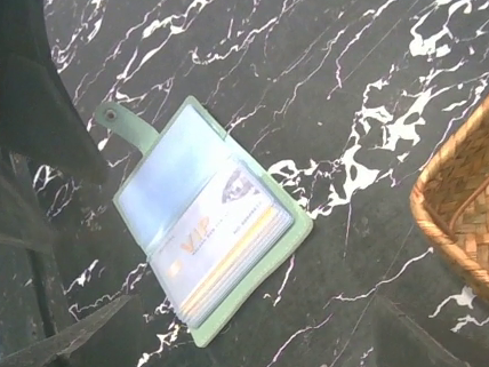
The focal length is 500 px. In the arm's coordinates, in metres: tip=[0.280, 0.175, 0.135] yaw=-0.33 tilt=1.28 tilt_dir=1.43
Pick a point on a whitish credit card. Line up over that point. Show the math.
Whitish credit card: at (219, 239)
Going straight down, the gripper lands at: (386, 351)
Error right in the image ≈ -0.090 m
Error up in the image ≈ 0.072 m
Image right, in the arm's axes = (cos(yaw), sin(yaw)) = (cos(-0.33), sin(-0.33)) = (0.946, -0.324)
Image up, in the arm's axes = (-sin(yaw), cos(yaw)) = (0.324, 0.946)
Move = error right × image right + error up × image up = -0.090 × (0.946, -0.324) + 0.072 × (0.324, 0.946) = (-0.062, 0.097) m
Goal = tip + move = (0.280, 0.175) + (-0.062, 0.097) = (0.218, 0.272) m
Distance to move = √((-0.062)² + 0.097²) = 0.115 m
Lined up before the move (within 0.02 m)? 0.115 ≥ 0.02, so no
